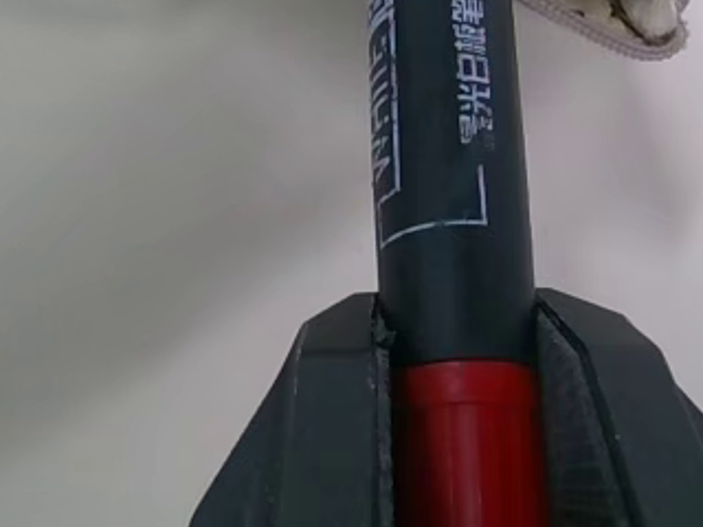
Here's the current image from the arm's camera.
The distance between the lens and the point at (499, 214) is 92mm.
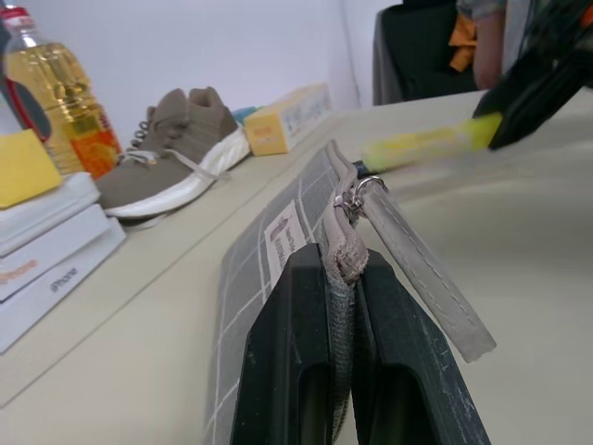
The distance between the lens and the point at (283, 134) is 522mm.
